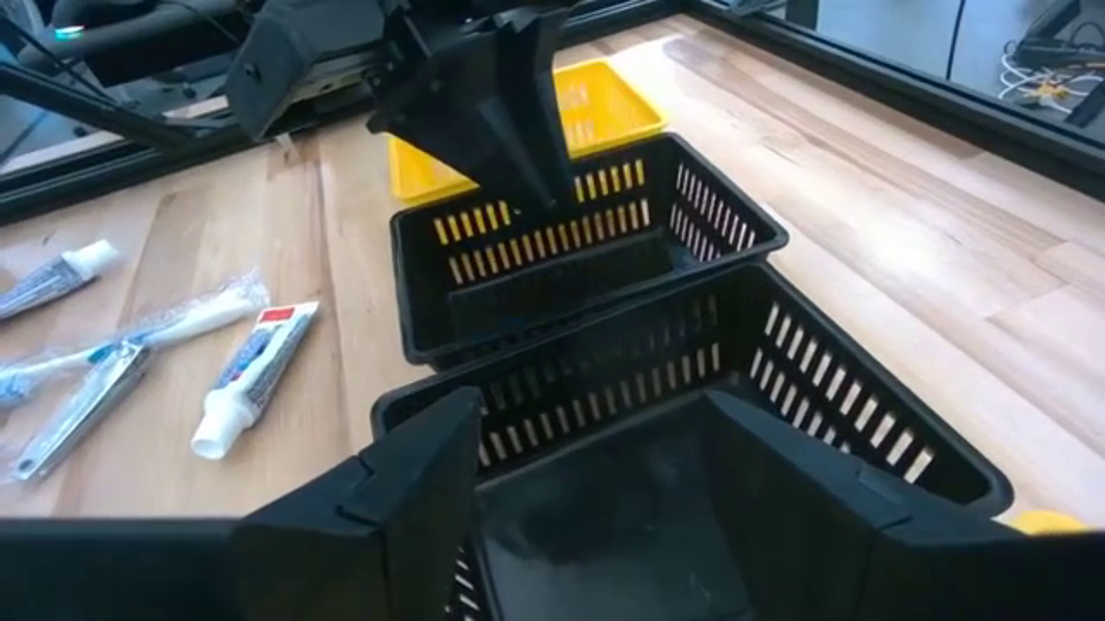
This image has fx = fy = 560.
On screen, must the black basket seen at column 505, row 268 move down or up to reach the toothpaste tube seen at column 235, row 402?
A: up
B: down
=> B
To reach the black basket seen at column 505, row 268, which way would the toothpaste tube need to slide across the image, right or left?
A: left
B: right
=> B
Is the toothpaste tube narrow enough for the robot's fingers, which open to 0.06 m?
A: No
B: Yes
=> B
